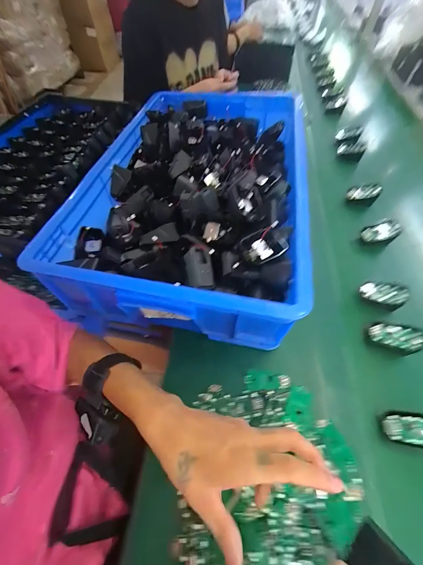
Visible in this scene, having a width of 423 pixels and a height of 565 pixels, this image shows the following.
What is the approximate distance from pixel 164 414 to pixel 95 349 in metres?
0.17

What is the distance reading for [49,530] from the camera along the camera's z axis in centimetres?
32.4

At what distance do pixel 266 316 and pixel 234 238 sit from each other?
13.2 centimetres

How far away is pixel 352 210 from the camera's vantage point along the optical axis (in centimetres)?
62.9

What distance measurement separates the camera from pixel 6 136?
2.605 ft

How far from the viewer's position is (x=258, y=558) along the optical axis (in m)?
0.26

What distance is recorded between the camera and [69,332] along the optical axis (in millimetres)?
340

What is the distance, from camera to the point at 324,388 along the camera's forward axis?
0.46 meters

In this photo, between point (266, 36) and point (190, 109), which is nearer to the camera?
point (190, 109)

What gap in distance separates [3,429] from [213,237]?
13.20 inches

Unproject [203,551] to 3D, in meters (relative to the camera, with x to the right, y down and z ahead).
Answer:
(-0.009, 0.298, 0.277)

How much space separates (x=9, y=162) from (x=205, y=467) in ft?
2.96

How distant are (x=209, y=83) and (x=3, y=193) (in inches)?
29.09

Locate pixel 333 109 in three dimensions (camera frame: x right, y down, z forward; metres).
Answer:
(0.470, -0.667, 0.964)

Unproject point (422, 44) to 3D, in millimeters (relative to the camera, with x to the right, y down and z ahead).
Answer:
(852, -958, 1006)

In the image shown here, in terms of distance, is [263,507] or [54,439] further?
[54,439]

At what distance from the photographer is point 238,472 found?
20.8 cm

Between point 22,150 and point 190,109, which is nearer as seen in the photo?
point 190,109

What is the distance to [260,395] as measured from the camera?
36.7cm

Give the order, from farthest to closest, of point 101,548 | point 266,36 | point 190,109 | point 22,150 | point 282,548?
1. point 266,36
2. point 22,150
3. point 190,109
4. point 101,548
5. point 282,548

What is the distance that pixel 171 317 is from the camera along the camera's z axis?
1.345 ft

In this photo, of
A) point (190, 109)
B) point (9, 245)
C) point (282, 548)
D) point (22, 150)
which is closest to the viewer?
point (282, 548)

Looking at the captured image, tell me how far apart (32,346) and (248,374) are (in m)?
0.29
